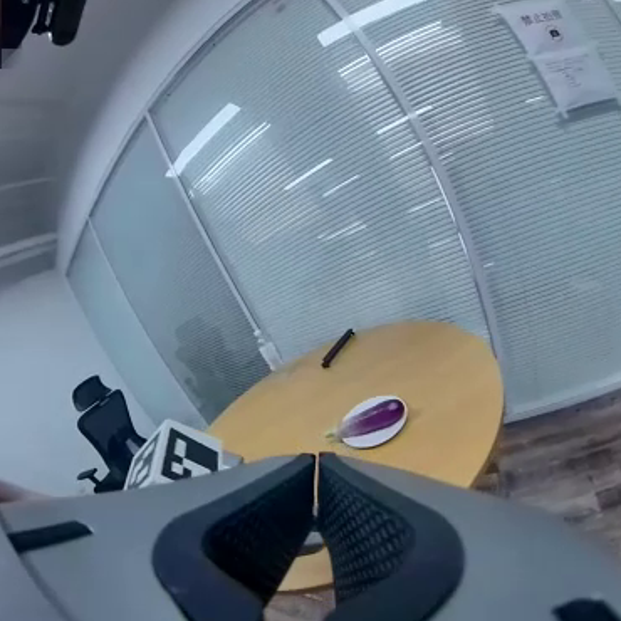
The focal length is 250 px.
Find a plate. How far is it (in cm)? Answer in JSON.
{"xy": [365, 442], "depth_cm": 48.4}
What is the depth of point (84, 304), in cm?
202.2
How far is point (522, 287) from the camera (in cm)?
84.9
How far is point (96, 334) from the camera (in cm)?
215.6
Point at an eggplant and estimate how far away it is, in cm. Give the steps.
Location: (383, 415)
Opposite edges: (335, 436), (403, 406)
Size in the image = sqrt((403 - 335)^2 + (436 - 406)^2) = 74 px
True size ≈ 15.7 cm
Depth = focal length * true size / size in the image = 250 * 15.7 / 74 = 53.0 cm
